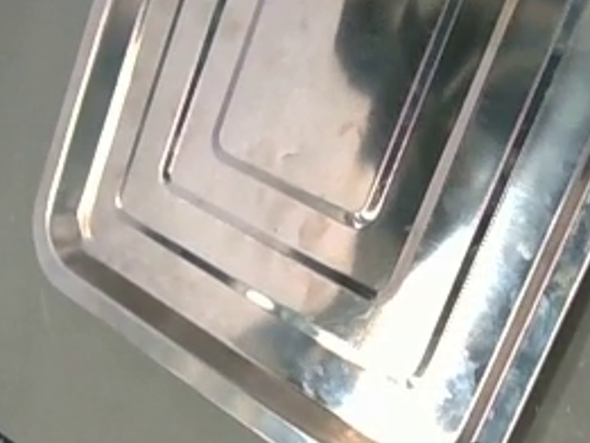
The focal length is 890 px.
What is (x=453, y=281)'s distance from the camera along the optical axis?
300 mm

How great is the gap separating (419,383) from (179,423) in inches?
4.79

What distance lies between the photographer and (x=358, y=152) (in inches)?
13.05

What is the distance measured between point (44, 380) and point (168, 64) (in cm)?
16.4

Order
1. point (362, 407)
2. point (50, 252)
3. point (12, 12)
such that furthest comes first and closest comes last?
point (12, 12) > point (50, 252) > point (362, 407)

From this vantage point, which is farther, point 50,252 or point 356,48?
point 50,252

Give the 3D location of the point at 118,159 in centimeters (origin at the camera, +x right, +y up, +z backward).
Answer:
(-7.9, 2.7, -41.1)

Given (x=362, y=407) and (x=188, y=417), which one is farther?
(x=188, y=417)

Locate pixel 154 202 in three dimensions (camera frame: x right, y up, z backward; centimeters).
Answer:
(-6.0, 0.7, -39.5)

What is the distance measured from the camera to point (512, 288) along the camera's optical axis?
0.286 m

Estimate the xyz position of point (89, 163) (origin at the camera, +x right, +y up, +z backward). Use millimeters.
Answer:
(-94, 25, -421)

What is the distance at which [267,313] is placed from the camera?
1.148 feet

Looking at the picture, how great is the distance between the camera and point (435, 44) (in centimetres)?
31.7

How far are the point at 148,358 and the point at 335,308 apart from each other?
0.346 ft

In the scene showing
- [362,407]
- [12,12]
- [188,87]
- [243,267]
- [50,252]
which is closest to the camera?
[362,407]

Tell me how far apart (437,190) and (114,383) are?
18.3 centimetres

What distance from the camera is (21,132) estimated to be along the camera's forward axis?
463 mm

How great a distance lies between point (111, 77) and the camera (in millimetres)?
417

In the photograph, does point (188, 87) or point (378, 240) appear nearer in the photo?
point (378, 240)

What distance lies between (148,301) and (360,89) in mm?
134

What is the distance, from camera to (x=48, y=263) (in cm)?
42.4

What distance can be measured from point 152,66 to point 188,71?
0.022 metres

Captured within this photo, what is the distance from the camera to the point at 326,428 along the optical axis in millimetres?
324
